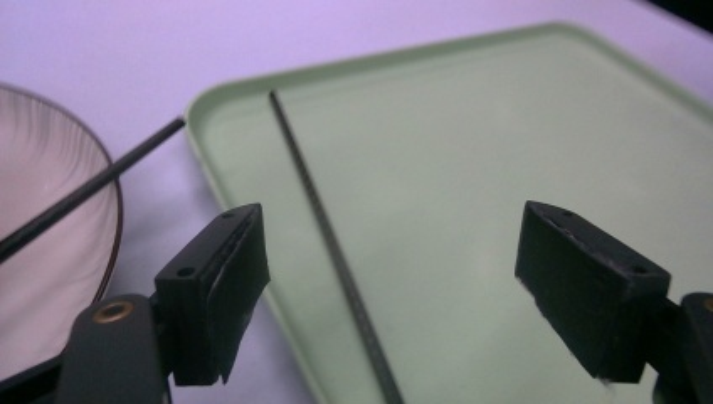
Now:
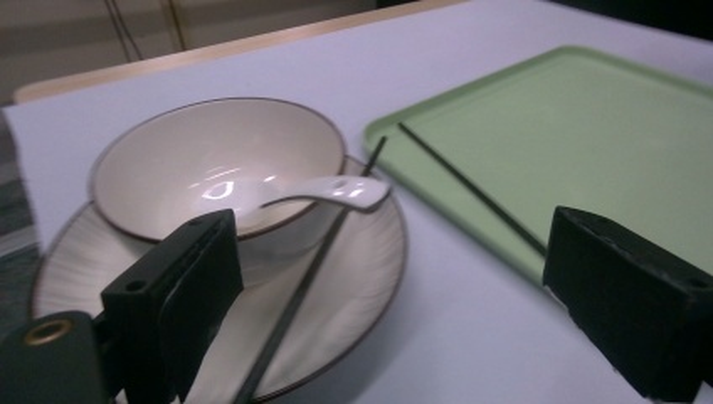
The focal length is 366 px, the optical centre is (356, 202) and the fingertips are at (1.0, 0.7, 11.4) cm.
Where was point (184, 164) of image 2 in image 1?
out of view
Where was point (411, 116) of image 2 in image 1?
[293, 86]
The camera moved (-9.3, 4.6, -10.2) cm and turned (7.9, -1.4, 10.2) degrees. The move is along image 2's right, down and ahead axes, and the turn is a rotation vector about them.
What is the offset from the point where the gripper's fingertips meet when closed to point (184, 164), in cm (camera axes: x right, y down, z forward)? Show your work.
Same point in image 1: out of view, so can't triangulate
Depth by eye: about 20.9 cm
Right of the camera = (x - centre x) * depth / focal length = (184 - 356) * 20.9 / 366 = -9.8 cm
Down from the camera = (y - centre y) * depth / focal length = (164 - 202) * 20.9 / 366 = -2.2 cm
From the fingertips = (right, down, depth) - fingertips = (-9.8, -2.2, 20.9) - (1.0, 0.7, 11.4) = (-10.8, -2.9, 9.5) cm
If I closed now, would that point be between the fingertips? no
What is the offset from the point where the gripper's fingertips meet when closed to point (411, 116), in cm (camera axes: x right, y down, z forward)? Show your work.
Same point in image 1: (293, 86)
Lens distortion: small
With the camera's turn undone = (293, 86) rotated by (-7.9, 1.4, -10.2) degrees = (289, 151)
Disparity in x = 289 - 411 = -122 px
Pixels from centre = 289 - 356 = -67 px
Depth = (focal length * move right - pixels from centre * move ahead) / disparity = (366 * (-9.3) - (-67) * (-10.2)) / (-122) = (-3403.8 - 683.4) / (-122) = -4087.2 / (-122) = 33.5 cm
Right of the camera = (x - centre x) * depth / focal length = (411 - 356) * 33.5 / 366 = 5.0 cm
Down from the camera = (y - centre y) * depth / focal length = (116 - 202) * 33.5 / 366 = -7.9 cm
From the fingertips = (right, down, depth) - fingertips = (5.0, -7.9, 33.5) - (1.0, 0.7, 11.4) = (4.0, -8.6, 22.1) cm
If I closed now, would that point be between the fingertips? no
